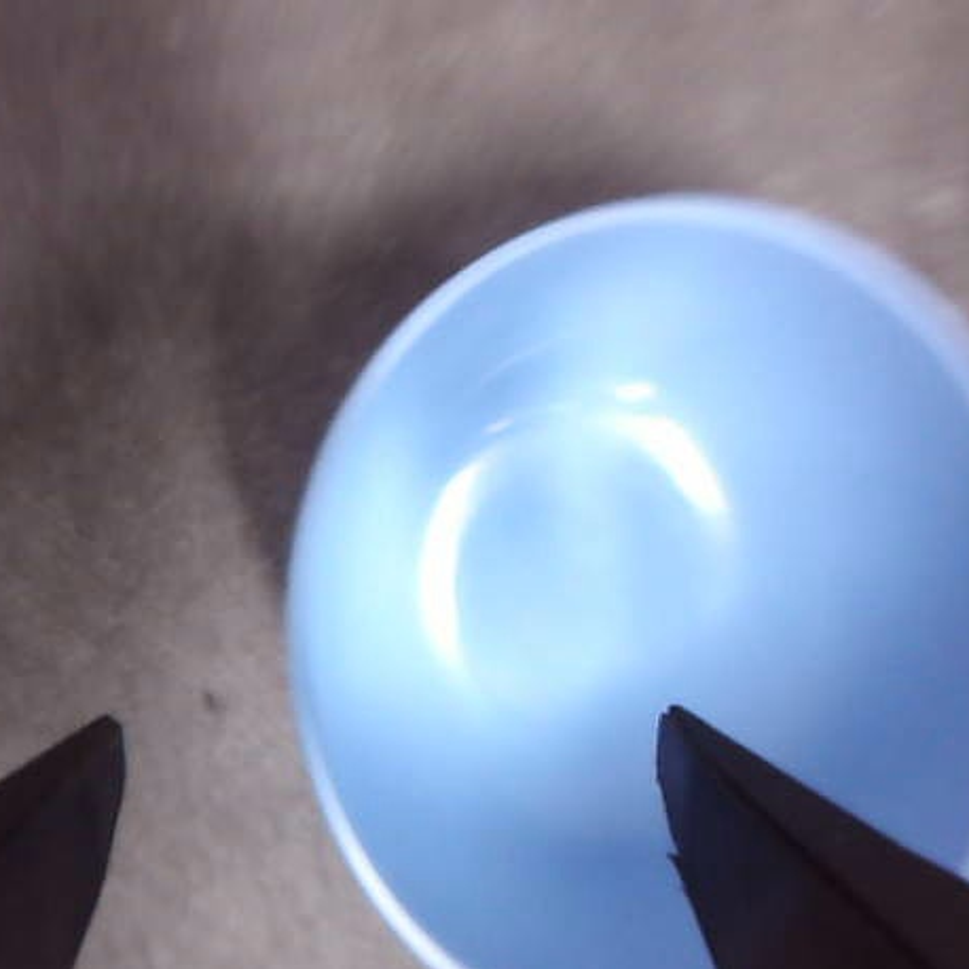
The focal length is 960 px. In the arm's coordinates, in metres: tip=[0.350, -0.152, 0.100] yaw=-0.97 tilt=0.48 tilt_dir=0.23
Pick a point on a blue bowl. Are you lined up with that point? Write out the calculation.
Blue bowl: pixel (682, 453)
Where the gripper would land: (359, 707)
Error right in the image: about 0.071 m
Error up in the image: about 0.047 m
Image right, in the arm's axes = (cos(yaw), sin(yaw)) = (cos(-0.97), sin(-0.97)) = (0.565, -0.825)
Image up, in the arm's axes = (-sin(yaw), cos(yaw)) = (0.825, 0.565)
Move = error right * image right + error up * image up = 0.071 * (0.565, -0.825) + 0.047 * (0.825, 0.565) = (0.079, -0.032) m
Goal = tip + move = (0.350, -0.152) + (0.079, -0.032) = (0.429, -0.184) m
Distance to move = sqrt(0.079^2 + (-0.032)^2) = 0.085 m
Lined up (within 0.02 m)? 0.085 >= 0.02, so no
